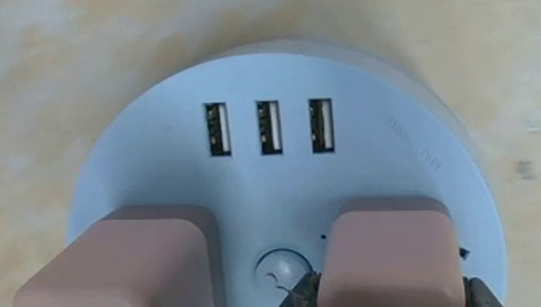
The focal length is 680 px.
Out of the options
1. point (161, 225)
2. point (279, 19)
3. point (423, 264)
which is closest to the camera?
point (423, 264)

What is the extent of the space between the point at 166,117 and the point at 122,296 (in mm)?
50

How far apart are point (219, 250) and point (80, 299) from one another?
44 mm

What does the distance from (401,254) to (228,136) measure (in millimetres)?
54

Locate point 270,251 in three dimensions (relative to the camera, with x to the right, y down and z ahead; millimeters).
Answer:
(0, 23, 162)

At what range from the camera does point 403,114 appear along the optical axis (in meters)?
0.151

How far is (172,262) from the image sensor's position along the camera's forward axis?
13.5 cm

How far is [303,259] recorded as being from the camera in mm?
159

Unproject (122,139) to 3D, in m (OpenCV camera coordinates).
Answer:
(-0.033, -0.003, 0.163)

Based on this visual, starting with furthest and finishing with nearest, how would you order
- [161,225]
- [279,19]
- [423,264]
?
[279,19], [161,225], [423,264]

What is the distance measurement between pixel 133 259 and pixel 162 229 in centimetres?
1.5

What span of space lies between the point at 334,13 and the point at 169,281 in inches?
3.96

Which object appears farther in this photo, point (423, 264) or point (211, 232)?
point (211, 232)

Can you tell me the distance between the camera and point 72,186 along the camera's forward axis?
208 millimetres

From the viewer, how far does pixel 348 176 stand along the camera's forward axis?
0.510ft

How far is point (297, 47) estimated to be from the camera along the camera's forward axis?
166 millimetres

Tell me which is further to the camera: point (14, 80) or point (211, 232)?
point (14, 80)

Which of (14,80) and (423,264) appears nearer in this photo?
(423,264)

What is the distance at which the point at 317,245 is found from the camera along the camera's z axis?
0.159 metres

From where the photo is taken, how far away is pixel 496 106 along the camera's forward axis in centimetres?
20.3

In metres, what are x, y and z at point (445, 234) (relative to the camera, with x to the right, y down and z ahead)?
(0.035, 0.016, 0.130)

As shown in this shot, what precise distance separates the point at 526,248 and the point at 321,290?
0.395ft

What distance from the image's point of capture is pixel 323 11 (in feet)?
0.652
